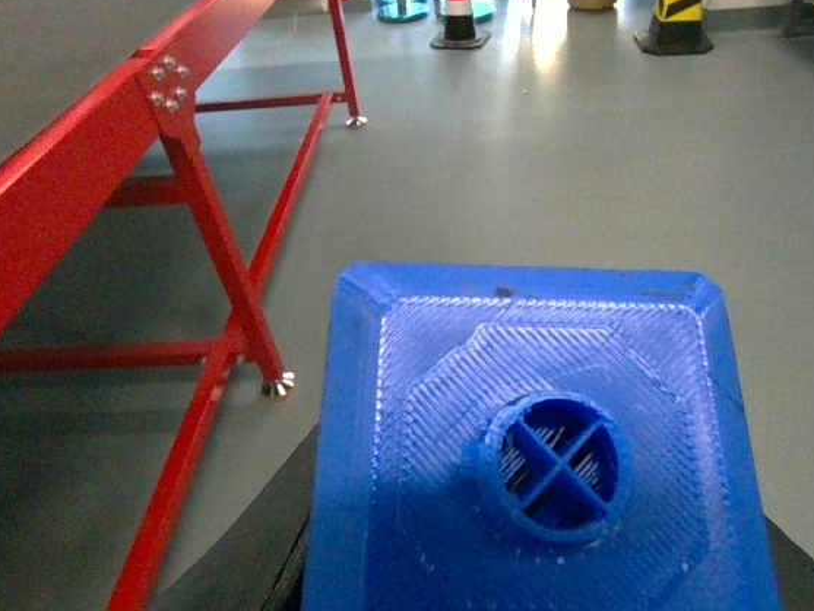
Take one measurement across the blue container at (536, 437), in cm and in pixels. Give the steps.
Physical span: about 4.7 cm
Edges: (320, 437), (747, 437)
Apparent span = 747 - 320 = 427 px
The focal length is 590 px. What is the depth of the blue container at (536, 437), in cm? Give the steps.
Distance = focal length * physical span / apparent span = 590 * 4.7 / 427 = 6.5 cm
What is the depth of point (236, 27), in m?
1.189
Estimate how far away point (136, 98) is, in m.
0.820
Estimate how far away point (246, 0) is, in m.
1.255
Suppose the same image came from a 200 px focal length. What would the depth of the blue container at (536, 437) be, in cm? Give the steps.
Distance = focal length * physical span / apparent span = 200 * 4.7 / 427 = 2.2 cm
